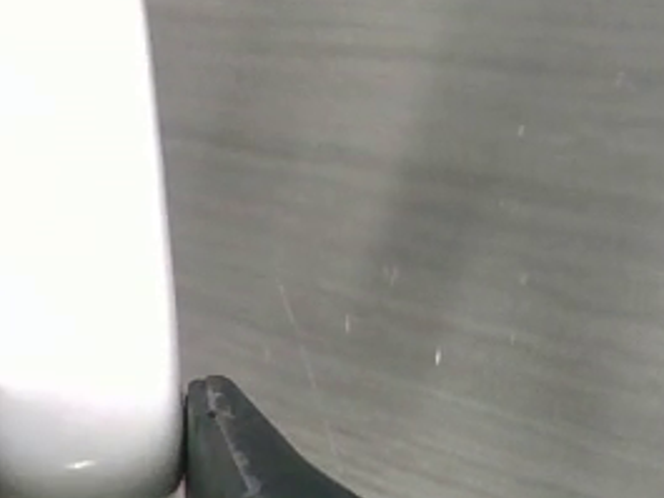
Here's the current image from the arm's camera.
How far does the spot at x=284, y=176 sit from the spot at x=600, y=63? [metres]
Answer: Close to 0.113 meters.
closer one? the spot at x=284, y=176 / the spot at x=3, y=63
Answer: Closer: the spot at x=3, y=63
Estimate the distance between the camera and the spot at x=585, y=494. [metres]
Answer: It's 0.339 meters away.
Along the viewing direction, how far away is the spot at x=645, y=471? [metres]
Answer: 0.334 meters or so.
